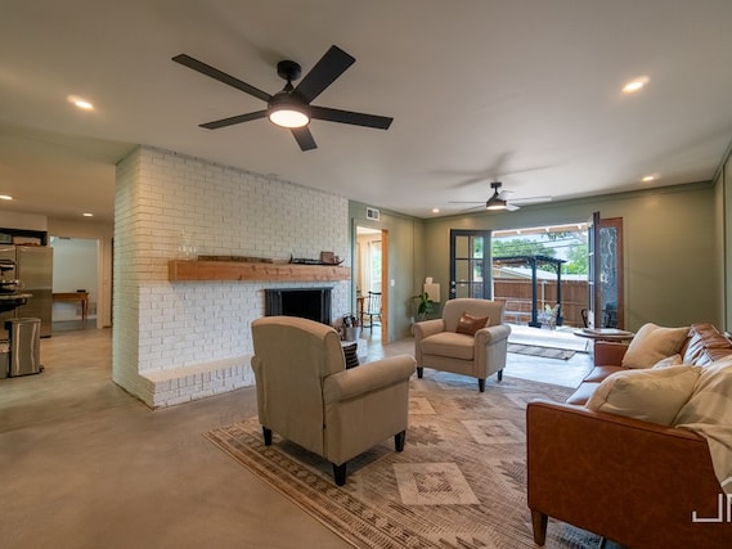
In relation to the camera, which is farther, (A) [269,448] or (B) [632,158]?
(B) [632,158]

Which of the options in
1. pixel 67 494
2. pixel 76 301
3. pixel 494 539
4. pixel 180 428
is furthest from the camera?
pixel 76 301

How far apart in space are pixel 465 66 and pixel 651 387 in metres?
2.00

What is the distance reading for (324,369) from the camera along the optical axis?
1.98 meters

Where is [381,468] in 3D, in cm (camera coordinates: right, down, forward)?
(10, 123, 220)

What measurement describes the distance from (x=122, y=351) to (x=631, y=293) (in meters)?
6.95

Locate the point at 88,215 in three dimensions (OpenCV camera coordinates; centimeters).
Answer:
(-576, -123, 732)

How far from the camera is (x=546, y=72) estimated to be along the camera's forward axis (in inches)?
87.6

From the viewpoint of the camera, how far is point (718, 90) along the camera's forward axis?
2439 mm

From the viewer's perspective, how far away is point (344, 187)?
203 inches

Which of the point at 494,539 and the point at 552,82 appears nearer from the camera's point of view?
the point at 494,539

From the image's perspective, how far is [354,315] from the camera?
577cm

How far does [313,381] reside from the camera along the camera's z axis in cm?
204

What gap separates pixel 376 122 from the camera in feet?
7.20

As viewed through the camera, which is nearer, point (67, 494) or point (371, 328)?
point (67, 494)

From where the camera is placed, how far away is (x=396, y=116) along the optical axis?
284 centimetres

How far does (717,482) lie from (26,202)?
346 inches

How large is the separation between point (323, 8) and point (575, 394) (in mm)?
2697

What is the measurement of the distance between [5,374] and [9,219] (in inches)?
168

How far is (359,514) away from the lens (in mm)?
1763

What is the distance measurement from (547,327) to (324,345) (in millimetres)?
8486

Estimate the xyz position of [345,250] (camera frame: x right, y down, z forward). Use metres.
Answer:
(-0.34, -0.41, 5.81)

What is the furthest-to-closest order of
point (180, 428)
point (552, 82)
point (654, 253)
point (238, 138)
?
point (654, 253)
point (238, 138)
point (180, 428)
point (552, 82)
